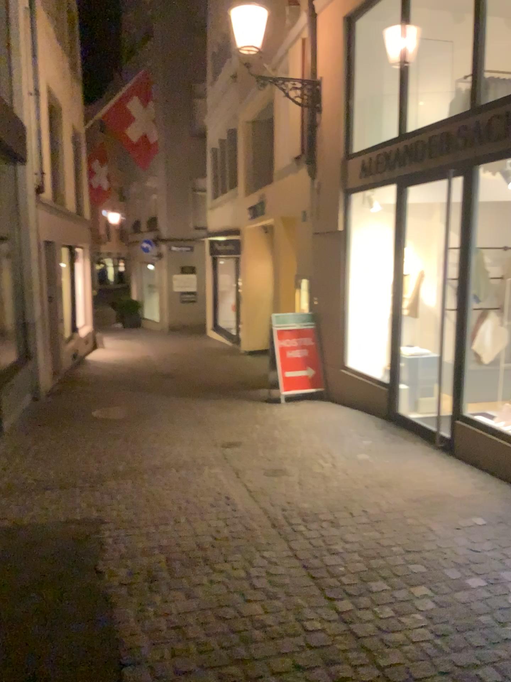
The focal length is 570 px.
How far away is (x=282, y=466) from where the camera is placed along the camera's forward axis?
4797 mm

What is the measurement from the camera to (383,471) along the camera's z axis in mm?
4613

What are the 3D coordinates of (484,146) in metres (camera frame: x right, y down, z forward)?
(1.86, -1.51, 4.63)

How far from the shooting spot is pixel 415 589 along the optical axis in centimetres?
288

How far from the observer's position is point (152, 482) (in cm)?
443

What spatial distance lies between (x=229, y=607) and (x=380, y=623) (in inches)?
27.8

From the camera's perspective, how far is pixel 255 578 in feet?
9.84

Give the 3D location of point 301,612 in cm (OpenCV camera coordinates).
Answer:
(22, 131, 269)

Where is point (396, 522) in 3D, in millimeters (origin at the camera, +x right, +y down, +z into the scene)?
(912, 1209, 3668)

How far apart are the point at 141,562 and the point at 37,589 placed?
544 mm

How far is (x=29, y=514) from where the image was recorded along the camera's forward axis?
384cm

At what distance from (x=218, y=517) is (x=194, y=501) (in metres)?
0.34

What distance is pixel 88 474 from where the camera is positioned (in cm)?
459

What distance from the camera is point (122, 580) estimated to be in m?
2.96

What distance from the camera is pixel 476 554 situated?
3.22 meters
